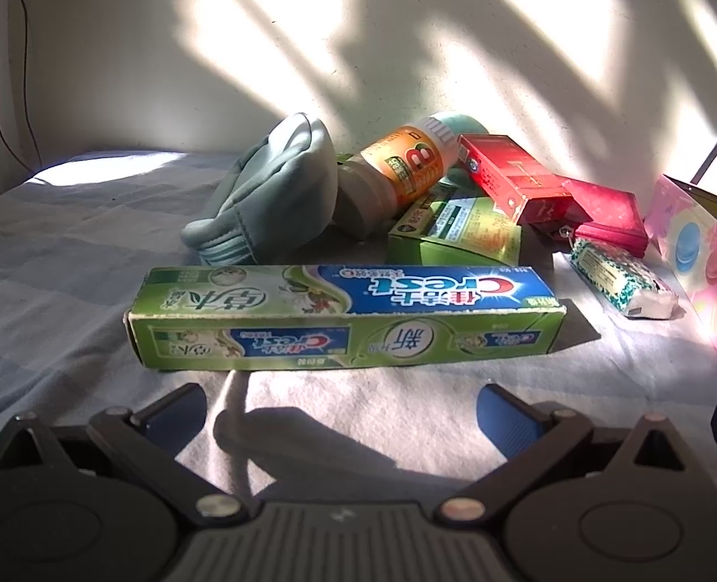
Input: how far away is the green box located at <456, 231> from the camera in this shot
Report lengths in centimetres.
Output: 24.9 cm
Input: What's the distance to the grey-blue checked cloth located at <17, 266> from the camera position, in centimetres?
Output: 23.1 cm
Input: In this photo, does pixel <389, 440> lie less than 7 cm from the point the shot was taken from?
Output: No
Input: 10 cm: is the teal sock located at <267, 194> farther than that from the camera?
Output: Yes
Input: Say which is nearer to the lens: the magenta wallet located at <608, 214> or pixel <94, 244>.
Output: Pixel <94, 244>
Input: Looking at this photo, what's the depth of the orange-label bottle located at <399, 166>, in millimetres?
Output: 273 mm
